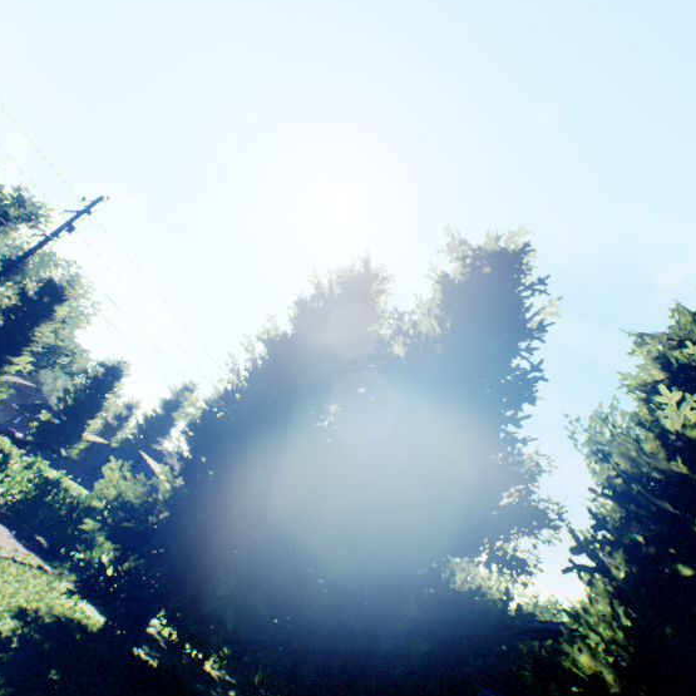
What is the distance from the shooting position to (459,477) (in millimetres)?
7392

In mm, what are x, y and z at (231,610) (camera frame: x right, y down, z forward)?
(-1868, 4221, 6330)

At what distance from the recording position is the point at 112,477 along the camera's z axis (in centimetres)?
859

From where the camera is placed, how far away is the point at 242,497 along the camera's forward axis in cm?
981

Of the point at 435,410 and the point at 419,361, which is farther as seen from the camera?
the point at 419,361

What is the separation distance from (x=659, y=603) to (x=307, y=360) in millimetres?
8213

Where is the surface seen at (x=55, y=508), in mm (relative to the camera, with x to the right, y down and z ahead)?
(-10029, 5544, 13833)

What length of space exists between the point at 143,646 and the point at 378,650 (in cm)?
671

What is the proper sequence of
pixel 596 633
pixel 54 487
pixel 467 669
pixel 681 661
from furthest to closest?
pixel 54 487 → pixel 467 669 → pixel 596 633 → pixel 681 661

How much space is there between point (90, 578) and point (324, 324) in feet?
25.5

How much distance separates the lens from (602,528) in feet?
22.5

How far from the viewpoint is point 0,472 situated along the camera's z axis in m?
15.6

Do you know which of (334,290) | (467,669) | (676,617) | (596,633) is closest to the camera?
(676,617)

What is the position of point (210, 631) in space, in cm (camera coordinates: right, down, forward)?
(-250, 517, 716)

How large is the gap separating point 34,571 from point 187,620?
4.84 m

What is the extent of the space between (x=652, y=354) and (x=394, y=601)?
7376 mm

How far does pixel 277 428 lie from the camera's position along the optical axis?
9629 millimetres

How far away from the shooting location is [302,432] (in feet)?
35.3

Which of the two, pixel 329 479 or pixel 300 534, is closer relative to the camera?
pixel 300 534

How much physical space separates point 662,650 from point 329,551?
5497 millimetres

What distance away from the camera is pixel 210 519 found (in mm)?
7766

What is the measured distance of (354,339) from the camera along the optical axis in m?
11.6

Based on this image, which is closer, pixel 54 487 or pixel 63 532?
pixel 63 532
